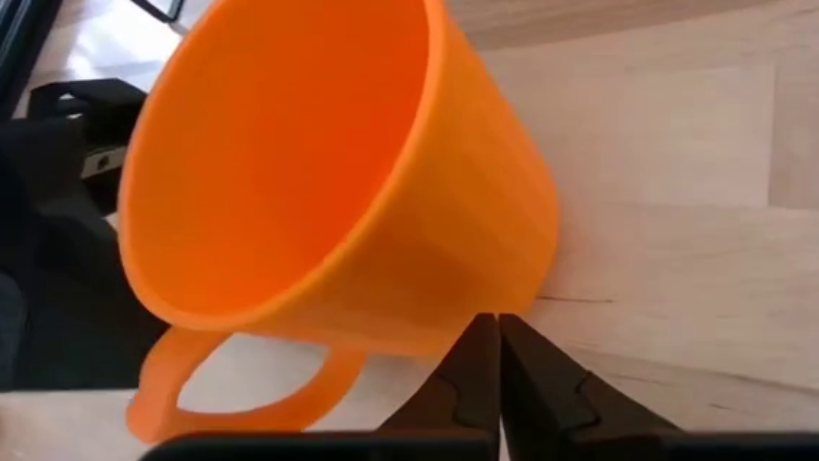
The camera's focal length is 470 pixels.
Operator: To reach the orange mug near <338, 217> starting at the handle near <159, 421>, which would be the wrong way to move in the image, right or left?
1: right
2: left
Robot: 2
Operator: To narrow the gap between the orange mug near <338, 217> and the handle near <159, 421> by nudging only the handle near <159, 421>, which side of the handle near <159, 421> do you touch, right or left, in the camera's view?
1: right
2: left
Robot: 2
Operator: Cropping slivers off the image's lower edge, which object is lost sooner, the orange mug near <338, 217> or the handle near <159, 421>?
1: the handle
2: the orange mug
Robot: 1
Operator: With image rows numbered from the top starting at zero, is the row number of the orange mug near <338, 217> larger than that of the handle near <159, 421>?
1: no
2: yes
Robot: 1
